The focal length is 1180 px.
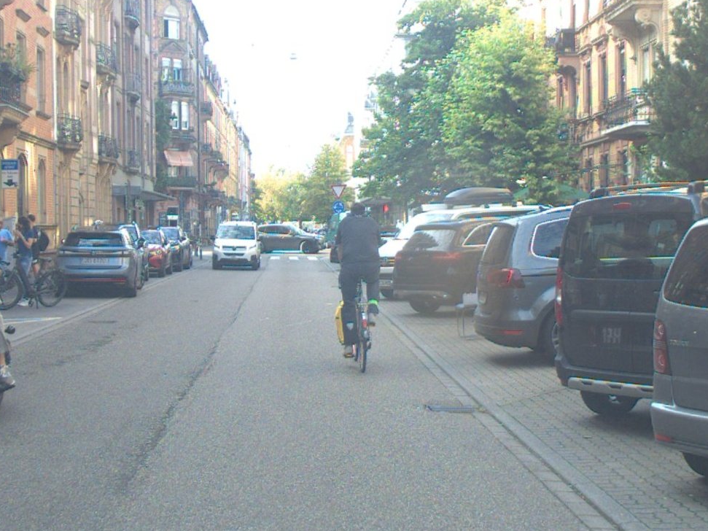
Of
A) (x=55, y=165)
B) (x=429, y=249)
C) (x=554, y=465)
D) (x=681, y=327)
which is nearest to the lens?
(x=681, y=327)

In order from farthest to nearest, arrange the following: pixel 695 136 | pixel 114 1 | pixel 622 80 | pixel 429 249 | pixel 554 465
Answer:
pixel 114 1 > pixel 622 80 > pixel 695 136 > pixel 429 249 > pixel 554 465

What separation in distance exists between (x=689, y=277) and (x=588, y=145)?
41499 millimetres

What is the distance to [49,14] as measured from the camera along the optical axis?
3904 cm

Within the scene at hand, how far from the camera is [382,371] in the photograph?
43.1 feet

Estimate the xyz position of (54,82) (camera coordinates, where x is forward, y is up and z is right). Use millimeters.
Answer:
(39428, 5921, -10141)

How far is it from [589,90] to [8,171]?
25.9m

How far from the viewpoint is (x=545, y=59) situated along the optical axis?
147ft

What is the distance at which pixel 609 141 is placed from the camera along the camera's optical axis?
44448 millimetres

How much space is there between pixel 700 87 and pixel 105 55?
33.3 meters

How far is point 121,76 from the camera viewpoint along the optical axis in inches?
2182

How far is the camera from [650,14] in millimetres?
37563

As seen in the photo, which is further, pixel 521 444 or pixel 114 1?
pixel 114 1

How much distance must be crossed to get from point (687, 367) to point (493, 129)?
37135mm

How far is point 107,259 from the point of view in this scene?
2571 centimetres

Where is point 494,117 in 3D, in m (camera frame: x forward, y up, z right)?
(43.57, 5.22, 5.20)

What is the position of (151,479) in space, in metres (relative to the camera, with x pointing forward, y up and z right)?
(7.31, -1.26, -1.26)

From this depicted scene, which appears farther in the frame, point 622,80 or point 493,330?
point 622,80

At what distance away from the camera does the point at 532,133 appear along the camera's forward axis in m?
42.9

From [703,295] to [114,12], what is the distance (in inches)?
1904

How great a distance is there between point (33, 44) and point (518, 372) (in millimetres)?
27337

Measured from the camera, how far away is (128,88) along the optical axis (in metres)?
58.5

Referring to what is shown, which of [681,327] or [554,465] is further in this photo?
[554,465]
